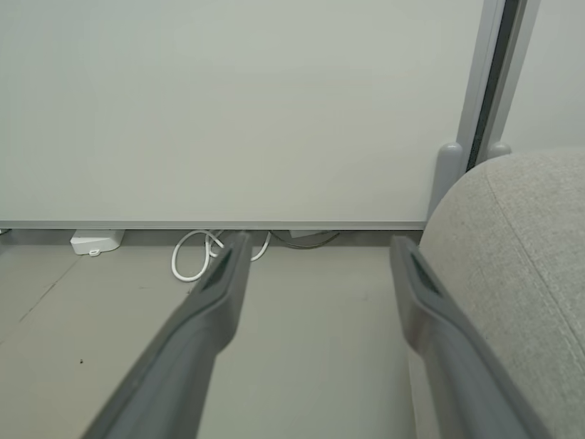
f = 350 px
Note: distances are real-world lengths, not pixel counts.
The vector from point <142, 22> to point <514, 19> has a length of 20.8 in.
In camera coordinates, point <514, 19> has a depth of 18.1 in.
From where the picture was taken, point <142, 22> is about 20.5 in away.
Point <183, 172> is at a depth of 25.9 in.
The camera is separated from point <528, 21> by 17.9 in.
The Euclidean distance from point <174, 212> to point <183, 172> measures 3.8 in.
